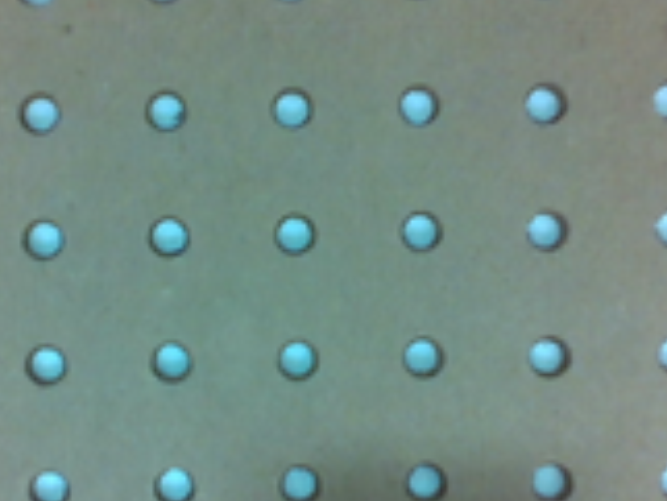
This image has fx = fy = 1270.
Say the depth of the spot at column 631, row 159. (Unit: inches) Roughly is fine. 10 inches
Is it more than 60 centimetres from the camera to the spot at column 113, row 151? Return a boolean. false
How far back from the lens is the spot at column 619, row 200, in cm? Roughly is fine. 26 centimetres
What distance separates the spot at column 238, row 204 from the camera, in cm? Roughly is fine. 26 centimetres
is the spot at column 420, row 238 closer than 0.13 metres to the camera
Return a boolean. false
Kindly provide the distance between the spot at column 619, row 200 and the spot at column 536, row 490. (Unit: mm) 61 millimetres
